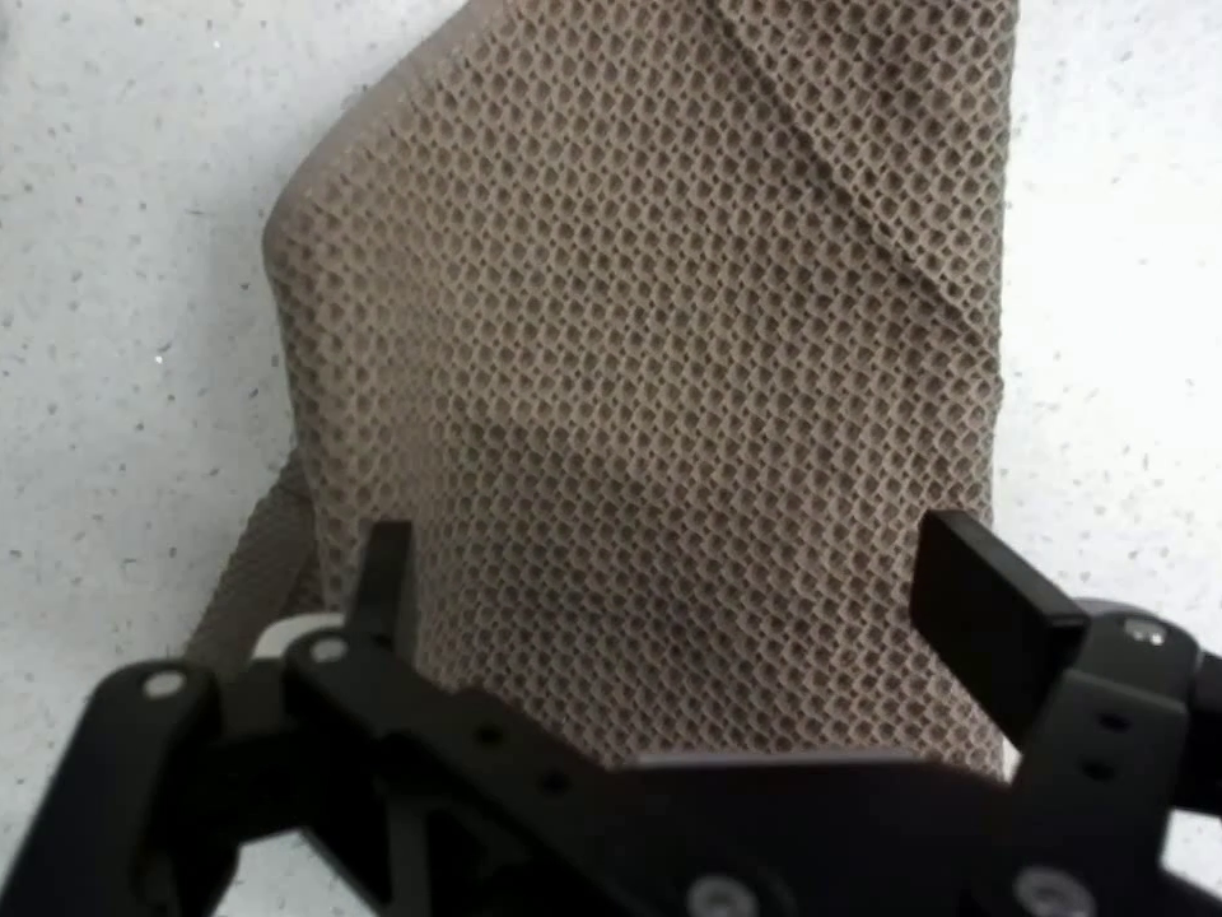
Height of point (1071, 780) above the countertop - 15.9 cm
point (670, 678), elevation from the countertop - 1.8 cm
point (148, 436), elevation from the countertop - 0.0 cm
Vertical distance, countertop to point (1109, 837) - 16.6 cm
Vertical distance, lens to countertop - 23.5 cm
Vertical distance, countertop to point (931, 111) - 2.1 cm
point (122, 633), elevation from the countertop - 0.0 cm
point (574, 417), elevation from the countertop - 1.6 cm
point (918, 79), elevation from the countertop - 1.9 cm
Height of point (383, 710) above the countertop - 14.2 cm
